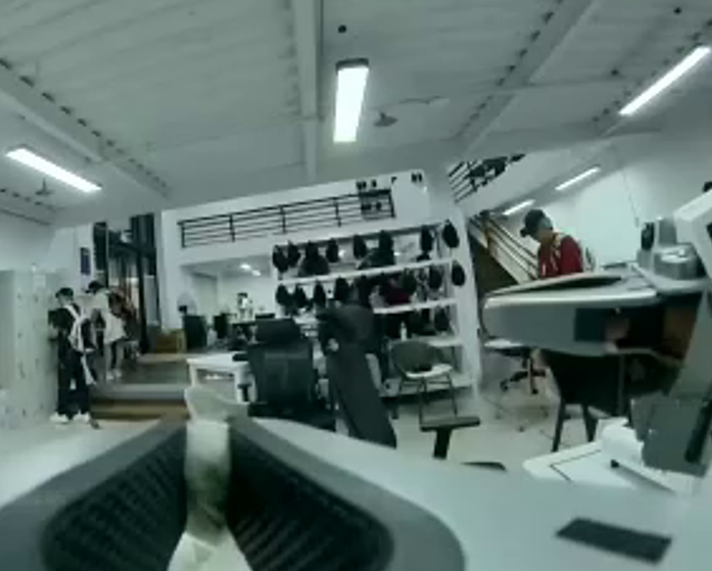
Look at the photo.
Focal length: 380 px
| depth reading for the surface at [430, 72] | 10.0 feet |
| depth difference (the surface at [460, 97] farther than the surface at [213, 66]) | 3.9 feet |
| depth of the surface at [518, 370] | 15.1 feet |
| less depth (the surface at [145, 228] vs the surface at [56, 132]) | The surface at [56, 132] |
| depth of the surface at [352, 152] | 15.1 feet |
